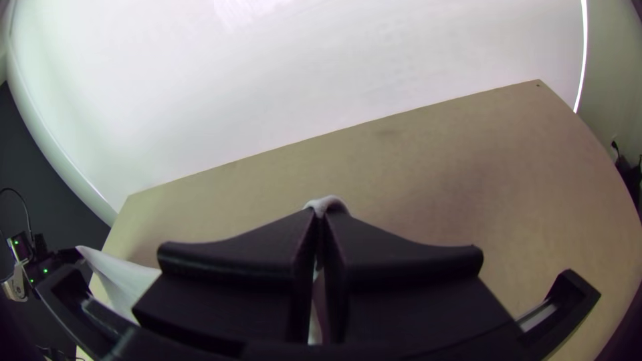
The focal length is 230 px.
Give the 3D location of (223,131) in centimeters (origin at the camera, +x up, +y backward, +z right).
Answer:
(4.1, -42.1, -18.9)

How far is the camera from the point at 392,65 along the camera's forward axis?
32.1 centimetres

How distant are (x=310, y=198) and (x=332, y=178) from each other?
0.127 feet

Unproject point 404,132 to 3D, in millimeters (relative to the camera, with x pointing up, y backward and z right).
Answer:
(29, -306, 118)

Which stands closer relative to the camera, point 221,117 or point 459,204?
point 459,204

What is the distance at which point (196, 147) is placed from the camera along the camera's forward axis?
453 mm

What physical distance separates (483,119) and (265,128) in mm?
359

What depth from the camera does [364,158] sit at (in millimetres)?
301

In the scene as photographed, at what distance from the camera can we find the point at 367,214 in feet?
0.784

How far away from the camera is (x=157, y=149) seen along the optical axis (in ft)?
1.534

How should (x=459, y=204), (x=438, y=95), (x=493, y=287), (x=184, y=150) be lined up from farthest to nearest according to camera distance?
(x=184, y=150) > (x=438, y=95) > (x=459, y=204) > (x=493, y=287)

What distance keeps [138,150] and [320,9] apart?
563 millimetres

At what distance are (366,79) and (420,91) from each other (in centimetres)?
9.4

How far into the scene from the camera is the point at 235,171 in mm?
412

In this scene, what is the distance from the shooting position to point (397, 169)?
10.41 inches

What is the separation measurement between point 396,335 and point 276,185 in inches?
12.51

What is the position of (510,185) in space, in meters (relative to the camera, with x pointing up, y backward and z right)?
(-0.035, -0.178, 0.200)

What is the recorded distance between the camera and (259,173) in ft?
1.232

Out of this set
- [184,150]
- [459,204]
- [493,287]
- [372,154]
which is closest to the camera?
[493,287]

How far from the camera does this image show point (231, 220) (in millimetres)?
316

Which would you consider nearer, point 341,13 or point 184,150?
point 341,13

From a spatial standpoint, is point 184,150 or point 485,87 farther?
point 184,150

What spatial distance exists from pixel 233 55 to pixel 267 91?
3.31 inches
